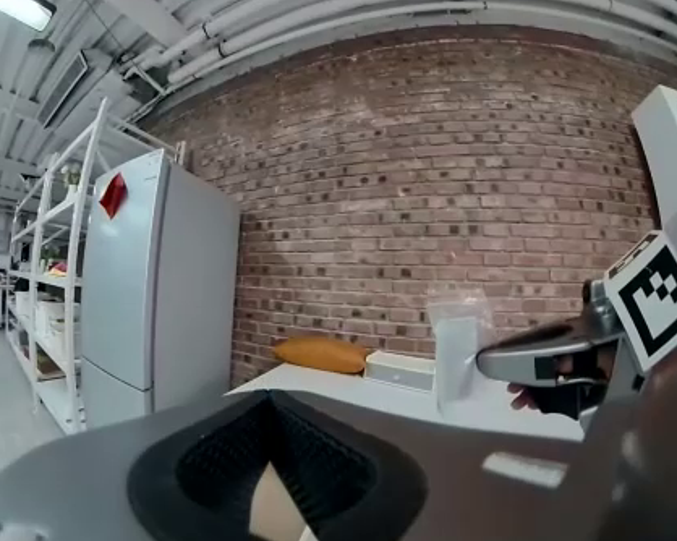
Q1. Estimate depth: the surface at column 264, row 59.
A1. 135.2 cm.

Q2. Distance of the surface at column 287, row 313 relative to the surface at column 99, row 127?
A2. 136.6 cm.

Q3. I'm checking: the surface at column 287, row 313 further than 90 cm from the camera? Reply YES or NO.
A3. YES.

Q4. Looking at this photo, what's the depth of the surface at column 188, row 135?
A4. 143.4 cm.

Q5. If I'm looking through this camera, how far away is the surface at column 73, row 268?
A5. 67.0 cm.

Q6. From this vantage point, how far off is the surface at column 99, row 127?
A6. 73.5 cm.

